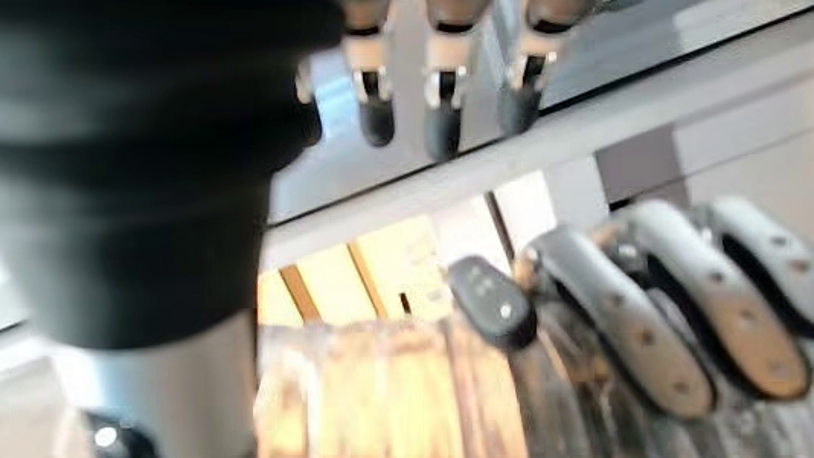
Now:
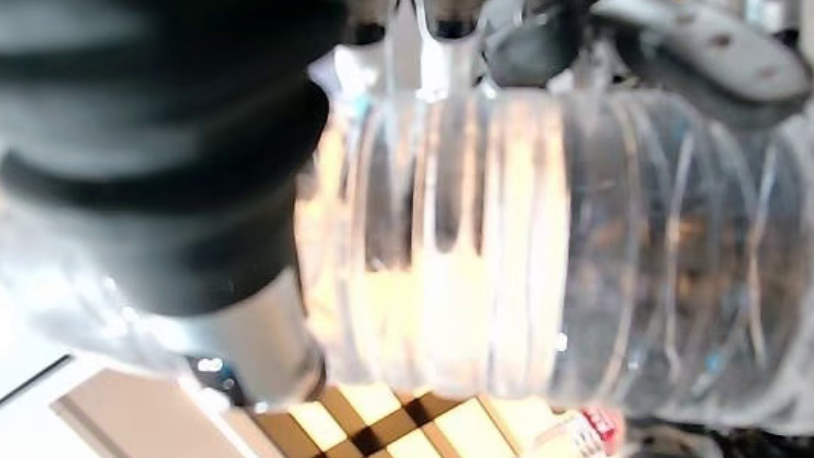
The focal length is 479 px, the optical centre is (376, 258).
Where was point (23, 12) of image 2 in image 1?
moved
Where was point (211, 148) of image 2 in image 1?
on the gripper
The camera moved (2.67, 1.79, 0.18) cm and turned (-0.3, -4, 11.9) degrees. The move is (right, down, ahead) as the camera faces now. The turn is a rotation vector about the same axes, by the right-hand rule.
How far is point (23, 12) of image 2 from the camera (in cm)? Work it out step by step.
In image 1: it moved, so can't triangulate
Depth by eye ≈ 4.5 cm
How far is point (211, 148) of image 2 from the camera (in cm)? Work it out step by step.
In image 1: it moves with the camera, so can't triangulate
Depth by eye ≈ 5.9 cm
